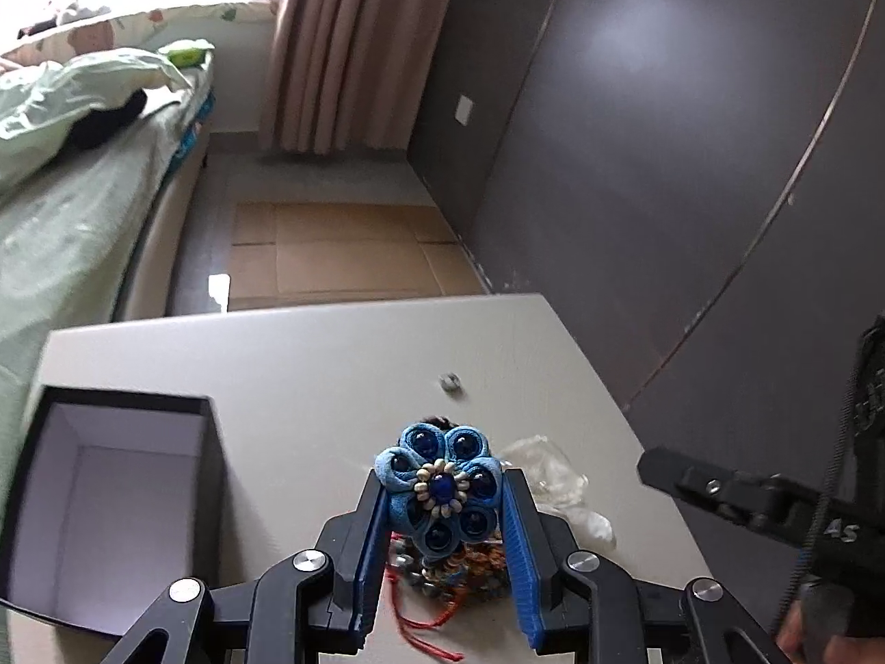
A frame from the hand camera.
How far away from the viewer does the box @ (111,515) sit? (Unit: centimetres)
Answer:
Approximately 16.4 cm.
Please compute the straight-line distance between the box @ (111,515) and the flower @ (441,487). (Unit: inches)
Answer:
roughly 7.5 in
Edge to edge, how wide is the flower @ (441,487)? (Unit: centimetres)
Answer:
It measures about 1.4 cm.
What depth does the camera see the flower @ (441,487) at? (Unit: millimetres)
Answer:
It's about 108 mm away.
